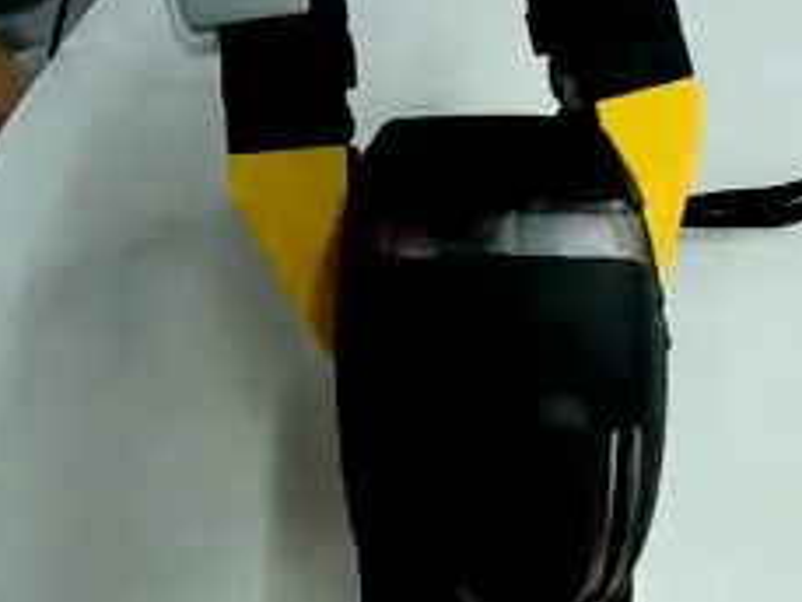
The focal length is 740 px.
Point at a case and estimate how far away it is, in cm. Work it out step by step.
Position in the image: (492, 432)
Edge pixels: (342, 442), (664, 423)
Span in pixels = √((664 − 342)² + (442 − 423)²) = 323 px
Actual span ≈ 4.1 cm
Distance = focal length × actual span / span in pixels = 740 × 4.1 / 323 = 9.4 cm
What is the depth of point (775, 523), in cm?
15.6
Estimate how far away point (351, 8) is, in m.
0.301
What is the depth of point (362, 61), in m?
0.271
